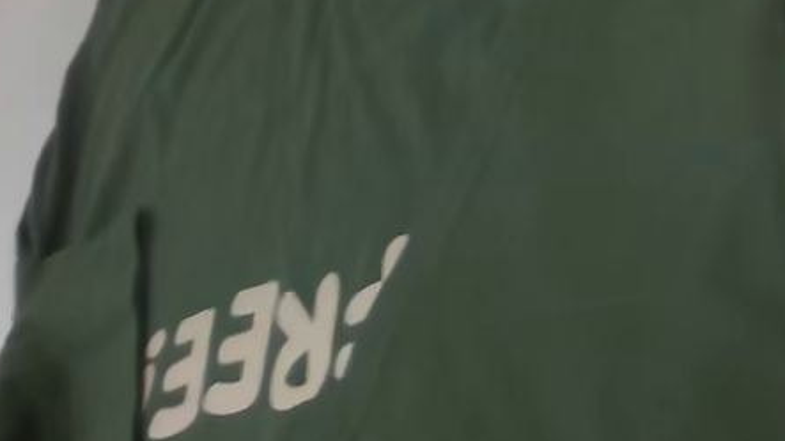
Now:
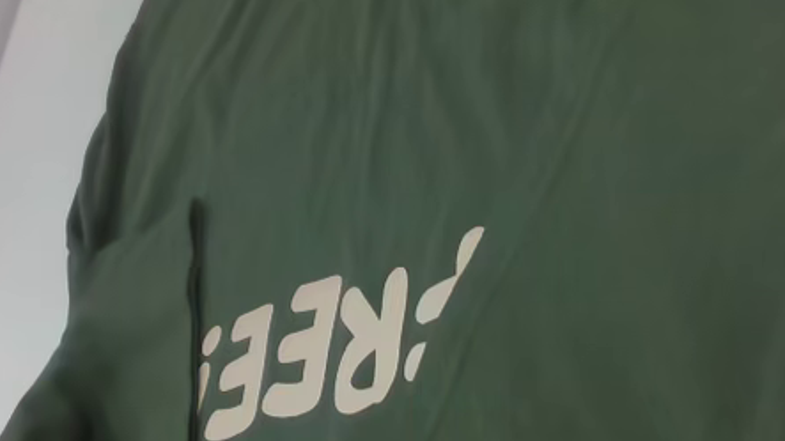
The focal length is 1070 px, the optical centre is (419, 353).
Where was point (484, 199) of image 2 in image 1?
[407, 207]
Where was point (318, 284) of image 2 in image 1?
[256, 289]
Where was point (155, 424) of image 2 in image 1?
[101, 424]
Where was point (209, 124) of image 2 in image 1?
[156, 137]
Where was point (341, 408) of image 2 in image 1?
[276, 404]
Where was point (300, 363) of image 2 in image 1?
[239, 364]
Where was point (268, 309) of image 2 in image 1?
[210, 313]
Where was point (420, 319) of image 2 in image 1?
[349, 321]
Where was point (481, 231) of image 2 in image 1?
[405, 239]
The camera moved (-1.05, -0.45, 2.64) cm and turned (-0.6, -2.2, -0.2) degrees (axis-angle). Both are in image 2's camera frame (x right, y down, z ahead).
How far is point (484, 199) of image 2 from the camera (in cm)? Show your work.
Match in image 1: (407, 207)
Lens distortion: small
With the camera's turn undone = (407, 207) rotated by (0.6, 2.2, 0.2) degrees = (449, 196)
Shift in x = 449 - 484 = -35 px
Pixels from centre = 449 - 419 = 30 px
Depth = (focal length * move right - pixels from centre * move ahead) / shift = (1070 * (-1.05) - 30 * 2.64) / (-35) = (-1123.5 - 79.2) / (-35) = -1202.7 / (-35) = 34.4 cm
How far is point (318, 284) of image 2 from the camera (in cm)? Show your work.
Match in image 1: (256, 289)
Lens distortion: small
With the camera's turn undone = (256, 289) rotated by (0.6, 2.2, 0.2) degrees = (298, 278)
Shift in x = 298 - 318 = -20 px
Pixels from centre = 298 - 419 = -121 px
Depth = (focal length * move right - pixels from centre * move ahead) / shift = (1070 * (-1.05) - (-121) * 2.64) / (-20) = (-1123.5 - (-319.44)) / (-20) = -804.06 / (-20) = 40.2 cm
